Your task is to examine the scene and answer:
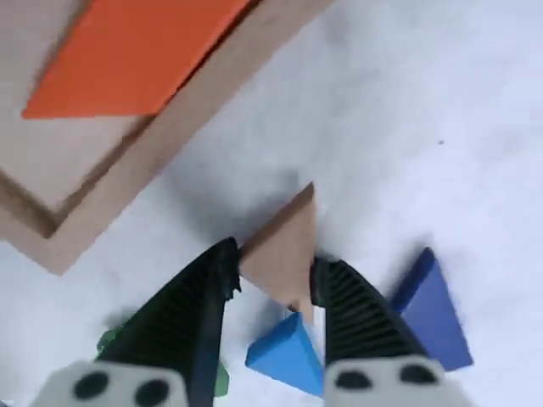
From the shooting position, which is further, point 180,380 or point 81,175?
point 81,175

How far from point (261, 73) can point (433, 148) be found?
51 mm

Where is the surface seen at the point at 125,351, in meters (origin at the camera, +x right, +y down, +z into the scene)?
(-0.033, 0.031, 0.082)

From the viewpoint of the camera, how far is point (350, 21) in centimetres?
9.1

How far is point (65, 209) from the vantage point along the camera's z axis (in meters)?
0.11

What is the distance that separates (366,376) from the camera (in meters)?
0.07

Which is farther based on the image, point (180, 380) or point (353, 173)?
point (353, 173)

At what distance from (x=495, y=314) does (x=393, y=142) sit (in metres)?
0.07

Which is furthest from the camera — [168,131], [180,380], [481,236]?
[481,236]

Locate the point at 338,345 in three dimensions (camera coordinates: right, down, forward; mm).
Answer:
(13, 32, 87)

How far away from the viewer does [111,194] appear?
103 millimetres

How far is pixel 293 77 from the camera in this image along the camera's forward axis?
97 millimetres

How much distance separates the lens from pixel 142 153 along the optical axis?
0.10 m

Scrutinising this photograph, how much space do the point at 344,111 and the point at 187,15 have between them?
0.144ft

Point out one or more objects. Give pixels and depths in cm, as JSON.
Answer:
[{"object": "tan triangle", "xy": [284, 230], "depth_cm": 10.4}]

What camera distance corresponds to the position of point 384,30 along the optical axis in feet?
0.30

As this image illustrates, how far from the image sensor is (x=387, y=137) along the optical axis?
10.4 cm

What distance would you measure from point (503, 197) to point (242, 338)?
0.10m
